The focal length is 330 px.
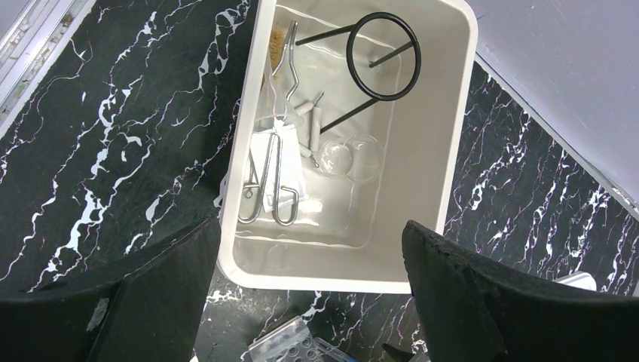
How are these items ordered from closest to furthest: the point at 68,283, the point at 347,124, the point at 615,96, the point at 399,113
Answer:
1. the point at 68,283
2. the point at 399,113
3. the point at 347,124
4. the point at 615,96

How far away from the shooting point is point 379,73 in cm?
43.5

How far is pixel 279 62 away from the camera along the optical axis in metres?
0.369

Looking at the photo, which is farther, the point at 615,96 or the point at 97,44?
the point at 615,96

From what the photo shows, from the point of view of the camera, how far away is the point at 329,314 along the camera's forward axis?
448 millimetres

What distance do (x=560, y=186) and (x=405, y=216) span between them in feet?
1.435

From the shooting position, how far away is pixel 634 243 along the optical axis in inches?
27.78

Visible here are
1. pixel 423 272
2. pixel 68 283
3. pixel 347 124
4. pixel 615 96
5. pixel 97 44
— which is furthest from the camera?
pixel 615 96

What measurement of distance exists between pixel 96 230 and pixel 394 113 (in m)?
0.365

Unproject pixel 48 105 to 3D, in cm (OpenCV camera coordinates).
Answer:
(-26.2, -7.7, 31.7)

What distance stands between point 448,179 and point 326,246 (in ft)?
0.536

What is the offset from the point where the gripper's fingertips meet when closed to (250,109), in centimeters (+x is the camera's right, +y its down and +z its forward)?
(-4.5, -7.4, 9.7)

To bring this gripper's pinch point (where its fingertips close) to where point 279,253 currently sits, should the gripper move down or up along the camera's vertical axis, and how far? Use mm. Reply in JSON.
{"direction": "down", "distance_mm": 53}

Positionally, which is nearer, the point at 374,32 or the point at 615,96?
the point at 374,32

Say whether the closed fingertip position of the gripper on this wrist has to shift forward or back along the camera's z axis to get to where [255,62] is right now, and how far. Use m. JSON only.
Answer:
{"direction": "forward", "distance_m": 0.096}

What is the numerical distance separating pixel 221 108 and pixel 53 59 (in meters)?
0.165

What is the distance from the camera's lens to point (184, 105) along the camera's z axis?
36.2 cm

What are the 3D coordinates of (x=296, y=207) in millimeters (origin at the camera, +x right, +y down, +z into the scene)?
(-22, 29, 410)

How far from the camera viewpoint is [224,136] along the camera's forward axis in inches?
14.95

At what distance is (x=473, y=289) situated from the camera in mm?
82

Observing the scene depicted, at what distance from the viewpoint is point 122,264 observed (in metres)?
0.092

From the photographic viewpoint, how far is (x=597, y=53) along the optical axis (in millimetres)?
430

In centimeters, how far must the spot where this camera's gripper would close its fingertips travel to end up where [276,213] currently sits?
25.6

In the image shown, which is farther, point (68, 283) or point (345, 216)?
point (345, 216)

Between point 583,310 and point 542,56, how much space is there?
55.7 cm

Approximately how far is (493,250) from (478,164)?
0.504ft

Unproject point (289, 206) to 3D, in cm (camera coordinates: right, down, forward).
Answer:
(-3.0, 2.8, 41.0)
